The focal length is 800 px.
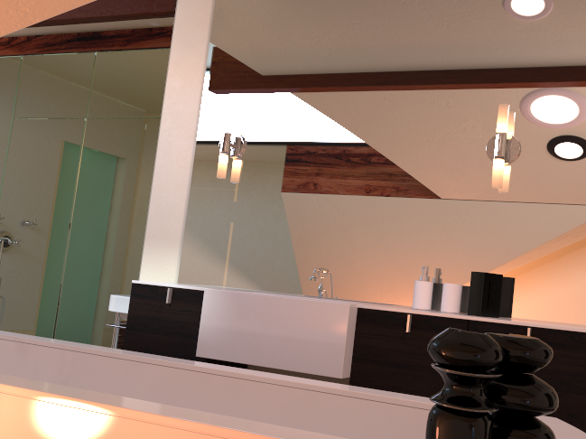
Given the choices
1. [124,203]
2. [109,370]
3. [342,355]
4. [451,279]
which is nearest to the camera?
[109,370]

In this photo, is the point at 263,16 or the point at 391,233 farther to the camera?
the point at 263,16

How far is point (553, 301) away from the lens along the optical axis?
3012mm

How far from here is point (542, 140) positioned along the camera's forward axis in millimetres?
3110

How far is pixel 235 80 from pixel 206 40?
30cm

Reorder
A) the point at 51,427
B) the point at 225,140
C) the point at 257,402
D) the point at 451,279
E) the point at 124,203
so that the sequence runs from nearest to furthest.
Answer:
the point at 51,427
the point at 257,402
the point at 451,279
the point at 225,140
the point at 124,203

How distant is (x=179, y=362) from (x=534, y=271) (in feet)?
4.91

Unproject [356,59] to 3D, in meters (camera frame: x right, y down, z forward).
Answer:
(0.28, -0.70, 3.52)

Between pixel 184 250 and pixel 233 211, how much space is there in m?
0.31

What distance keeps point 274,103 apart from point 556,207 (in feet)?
4.37

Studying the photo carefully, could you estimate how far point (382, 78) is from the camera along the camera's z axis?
3.45 meters

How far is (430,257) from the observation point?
10.6 ft

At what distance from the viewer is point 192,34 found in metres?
3.94

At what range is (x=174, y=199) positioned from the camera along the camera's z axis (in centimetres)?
383

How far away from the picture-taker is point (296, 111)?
11.8 ft

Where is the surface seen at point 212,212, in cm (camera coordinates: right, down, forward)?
(-37, -3, 371)

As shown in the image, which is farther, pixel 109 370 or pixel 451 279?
pixel 451 279

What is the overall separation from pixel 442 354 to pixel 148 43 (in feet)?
14.8

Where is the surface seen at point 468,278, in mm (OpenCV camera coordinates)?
(690, 233, 3159)

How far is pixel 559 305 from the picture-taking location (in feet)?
9.84

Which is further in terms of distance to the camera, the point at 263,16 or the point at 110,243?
the point at 110,243

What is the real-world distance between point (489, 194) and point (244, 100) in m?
1.24

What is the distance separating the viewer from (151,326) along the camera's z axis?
334 cm
